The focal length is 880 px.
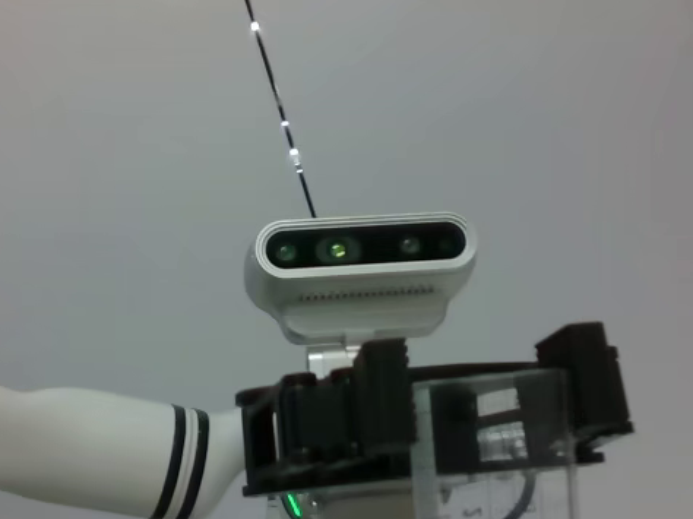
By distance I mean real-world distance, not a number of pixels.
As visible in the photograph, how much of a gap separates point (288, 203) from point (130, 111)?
0.530 ft

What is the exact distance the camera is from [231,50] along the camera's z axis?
79.4cm

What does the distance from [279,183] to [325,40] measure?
0.441 ft

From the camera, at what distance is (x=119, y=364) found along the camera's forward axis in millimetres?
769

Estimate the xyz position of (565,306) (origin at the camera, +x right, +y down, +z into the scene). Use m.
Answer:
(0.193, 0.042, 0.791)

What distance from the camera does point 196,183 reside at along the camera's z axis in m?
0.784

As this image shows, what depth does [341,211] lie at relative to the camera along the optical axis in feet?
2.596

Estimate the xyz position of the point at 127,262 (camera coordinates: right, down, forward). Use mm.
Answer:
(-193, 3, 775)

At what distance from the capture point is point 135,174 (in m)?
0.781

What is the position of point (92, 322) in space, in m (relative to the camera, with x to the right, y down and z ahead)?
(-0.223, 0.055, 0.770)

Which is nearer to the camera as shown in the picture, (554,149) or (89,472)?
(89,472)

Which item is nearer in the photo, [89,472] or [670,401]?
[89,472]

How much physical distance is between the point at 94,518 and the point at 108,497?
0.452m

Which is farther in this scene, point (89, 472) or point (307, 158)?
point (307, 158)

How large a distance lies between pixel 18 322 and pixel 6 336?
1.6cm

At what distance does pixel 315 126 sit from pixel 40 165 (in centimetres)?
24.5

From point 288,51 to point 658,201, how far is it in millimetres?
352

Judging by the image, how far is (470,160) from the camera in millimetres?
796

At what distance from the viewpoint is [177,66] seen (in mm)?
790

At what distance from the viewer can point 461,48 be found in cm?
80.1

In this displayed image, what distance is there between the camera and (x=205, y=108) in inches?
31.06
